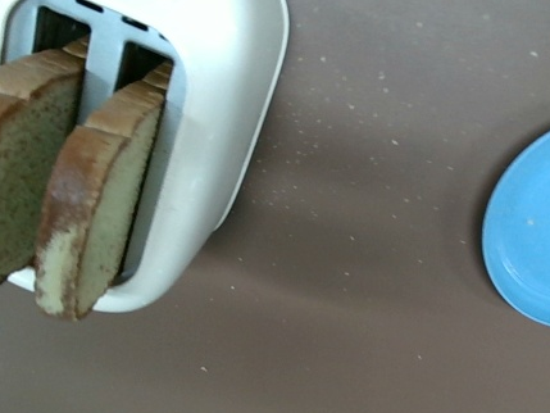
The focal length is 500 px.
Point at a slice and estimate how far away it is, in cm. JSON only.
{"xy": [91, 196], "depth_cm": 19.4}
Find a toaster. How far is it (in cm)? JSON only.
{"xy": [191, 1], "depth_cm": 23.0}
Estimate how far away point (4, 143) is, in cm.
20.2
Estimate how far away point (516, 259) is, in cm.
45.0
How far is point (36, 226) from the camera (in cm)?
26.2
